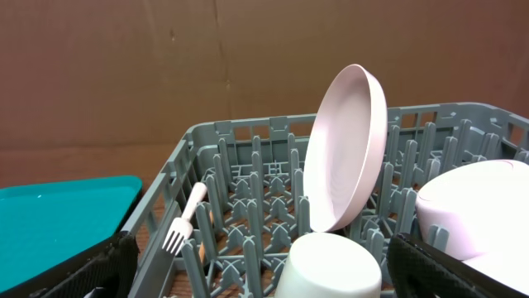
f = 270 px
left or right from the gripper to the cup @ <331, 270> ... right
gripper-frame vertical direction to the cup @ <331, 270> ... down
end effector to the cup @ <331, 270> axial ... 4.1cm
